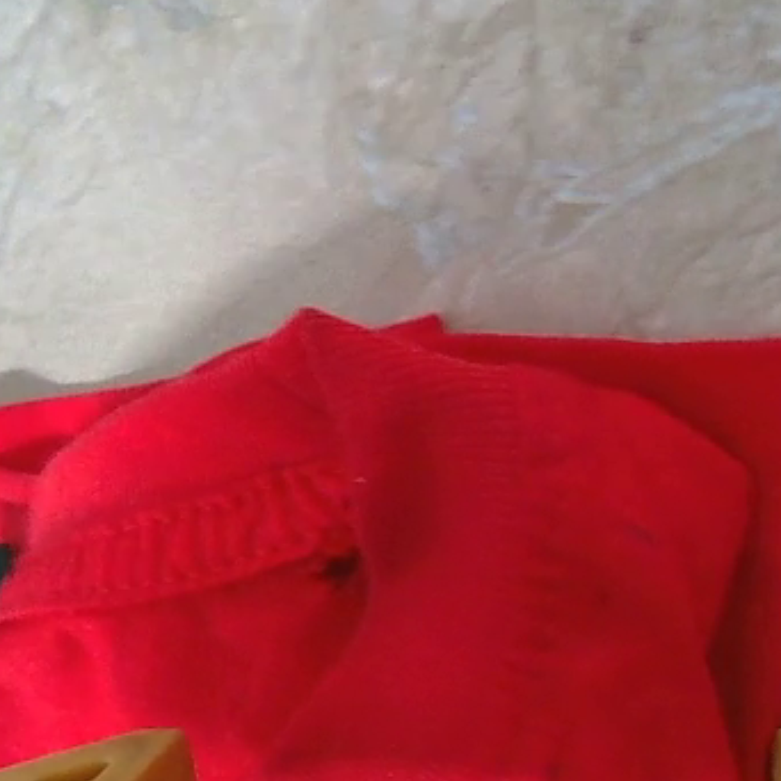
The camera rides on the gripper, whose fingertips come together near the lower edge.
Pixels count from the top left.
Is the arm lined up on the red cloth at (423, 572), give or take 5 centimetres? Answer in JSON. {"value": true}
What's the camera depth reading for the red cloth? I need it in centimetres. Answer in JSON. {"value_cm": 9}
